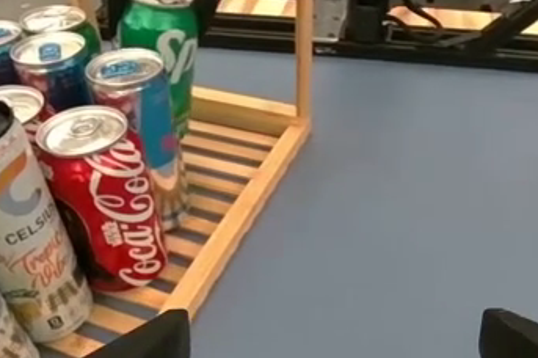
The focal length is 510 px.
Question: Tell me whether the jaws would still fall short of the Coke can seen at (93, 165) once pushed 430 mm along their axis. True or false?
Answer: false

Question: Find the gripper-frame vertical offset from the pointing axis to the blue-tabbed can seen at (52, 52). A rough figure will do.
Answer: 6 cm up

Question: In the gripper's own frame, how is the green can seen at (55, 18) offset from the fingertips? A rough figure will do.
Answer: 20 cm left / 9 cm up / 35 cm forward

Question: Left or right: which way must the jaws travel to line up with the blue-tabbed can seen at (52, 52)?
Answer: left

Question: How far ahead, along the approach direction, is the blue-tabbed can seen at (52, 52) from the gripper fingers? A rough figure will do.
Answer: approximately 28 cm

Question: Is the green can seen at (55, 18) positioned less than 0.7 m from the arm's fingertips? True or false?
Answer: true

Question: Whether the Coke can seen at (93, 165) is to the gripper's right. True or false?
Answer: false

